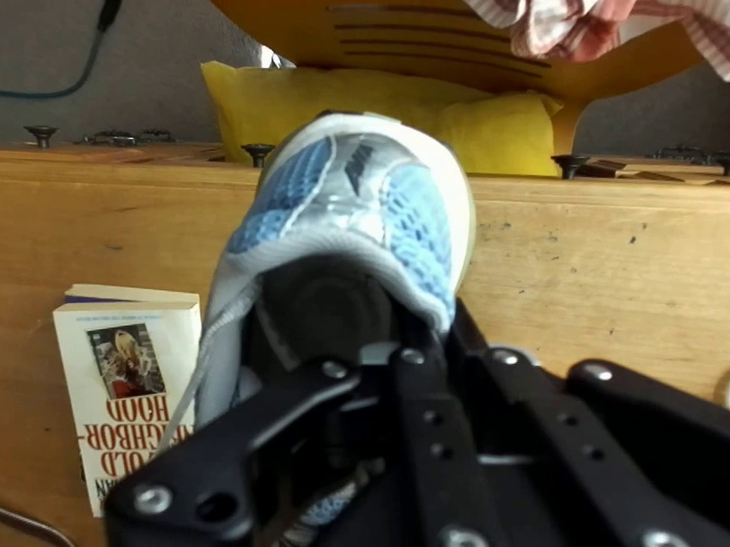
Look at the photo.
Which is closer to where the photo was taken from, the spot at pixel 689,105 or the spot at pixel 416,480?
[A] the spot at pixel 689,105
[B] the spot at pixel 416,480
B
I'd like the distance from the camera to the spot at pixel 410,244.
[A] 77 millimetres
[B] 41 millimetres
[C] 269 millimetres
[D] 143 millimetres
D
Need depth of the spot at pixel 270,374 from the camera.
[A] 116 millimetres
[B] 73 millimetres
[C] 184 millimetres
[D] 292 millimetres
C
Which has the lower depth value, the spot at pixel 489,460 or the spot at pixel 645,58?
[A] the spot at pixel 645,58
[B] the spot at pixel 489,460
B
Estimate how far from the lens the spot at pixel 118,269 is.
[A] 290 millimetres
[B] 428 millimetres
B
How much is the distance from the spot at pixel 489,460 to the spot at pixel 270,374?
[A] 101 millimetres
[B] 47 millimetres
[C] 218 millimetres
[D] 470 millimetres
A
